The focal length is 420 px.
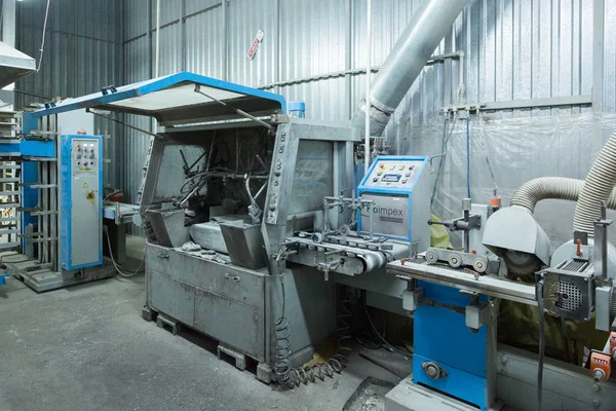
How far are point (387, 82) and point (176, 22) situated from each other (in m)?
3.97

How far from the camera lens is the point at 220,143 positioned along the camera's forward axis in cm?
375

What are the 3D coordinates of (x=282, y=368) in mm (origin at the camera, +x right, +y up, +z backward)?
(-149, -961, -2502)

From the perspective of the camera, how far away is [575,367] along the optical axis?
1.92 meters

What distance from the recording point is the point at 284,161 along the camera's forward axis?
8.13 ft

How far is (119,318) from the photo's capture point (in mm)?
3574

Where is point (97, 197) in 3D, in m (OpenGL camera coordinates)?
(-2.27, 0.08, -4.55)

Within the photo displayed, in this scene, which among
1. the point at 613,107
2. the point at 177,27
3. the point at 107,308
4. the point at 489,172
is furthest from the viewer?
the point at 177,27

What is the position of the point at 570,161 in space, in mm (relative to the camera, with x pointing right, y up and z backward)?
(1548, 257, -2500)

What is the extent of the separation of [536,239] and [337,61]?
2641 millimetres

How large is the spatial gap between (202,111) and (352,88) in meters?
1.32

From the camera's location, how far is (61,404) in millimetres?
2338

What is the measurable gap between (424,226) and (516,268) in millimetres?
896

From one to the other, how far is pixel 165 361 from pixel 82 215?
2.34 meters

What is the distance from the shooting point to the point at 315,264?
243cm

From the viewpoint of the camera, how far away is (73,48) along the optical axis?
6328 mm

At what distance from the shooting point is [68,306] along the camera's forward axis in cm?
384

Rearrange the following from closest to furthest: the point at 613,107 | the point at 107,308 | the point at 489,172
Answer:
the point at 613,107 → the point at 489,172 → the point at 107,308

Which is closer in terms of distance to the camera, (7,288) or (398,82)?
(398,82)

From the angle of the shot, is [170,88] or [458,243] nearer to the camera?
[170,88]

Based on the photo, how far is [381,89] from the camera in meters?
2.90

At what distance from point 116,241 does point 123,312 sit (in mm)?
1518

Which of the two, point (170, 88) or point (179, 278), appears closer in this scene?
point (170, 88)
